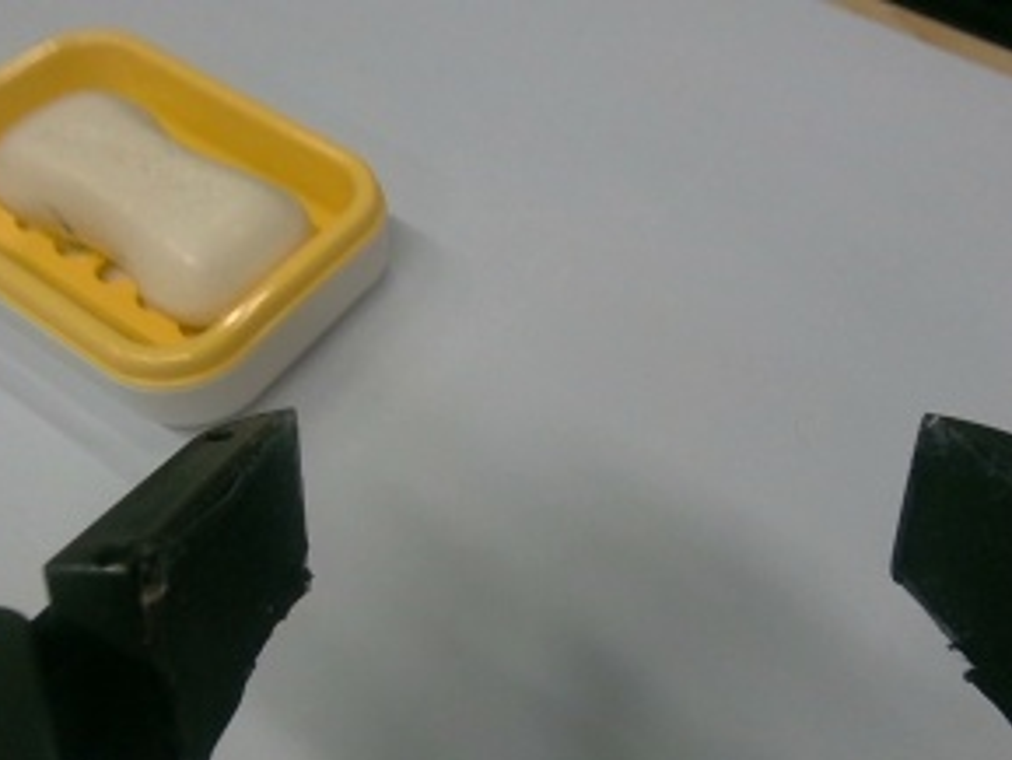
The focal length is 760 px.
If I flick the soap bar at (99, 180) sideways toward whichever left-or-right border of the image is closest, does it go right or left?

left

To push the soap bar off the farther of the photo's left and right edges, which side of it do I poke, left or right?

left

